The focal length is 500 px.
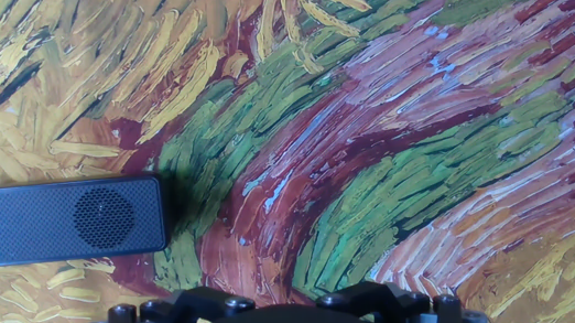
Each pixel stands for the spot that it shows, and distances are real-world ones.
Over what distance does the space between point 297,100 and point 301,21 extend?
6.8 cm

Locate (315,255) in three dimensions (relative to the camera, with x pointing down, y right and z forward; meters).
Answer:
(0.081, 0.024, 0.430)

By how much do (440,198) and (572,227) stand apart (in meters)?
0.12

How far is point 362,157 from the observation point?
0.43 meters

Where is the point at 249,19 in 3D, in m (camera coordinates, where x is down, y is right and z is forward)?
(-0.122, -0.033, 0.424)

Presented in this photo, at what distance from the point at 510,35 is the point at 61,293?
1.451 feet

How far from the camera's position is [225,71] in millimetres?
426

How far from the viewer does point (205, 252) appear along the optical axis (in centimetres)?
42.9

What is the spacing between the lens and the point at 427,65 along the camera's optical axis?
427 millimetres

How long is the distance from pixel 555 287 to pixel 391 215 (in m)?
0.16

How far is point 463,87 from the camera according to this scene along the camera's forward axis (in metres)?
0.43

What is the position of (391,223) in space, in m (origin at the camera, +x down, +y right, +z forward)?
(0.053, 0.090, 0.430)

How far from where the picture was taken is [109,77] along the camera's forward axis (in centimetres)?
42.3

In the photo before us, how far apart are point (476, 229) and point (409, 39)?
175mm

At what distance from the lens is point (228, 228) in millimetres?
429

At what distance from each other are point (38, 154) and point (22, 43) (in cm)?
9.5

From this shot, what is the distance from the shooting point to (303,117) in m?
0.42

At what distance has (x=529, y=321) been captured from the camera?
43.5 centimetres
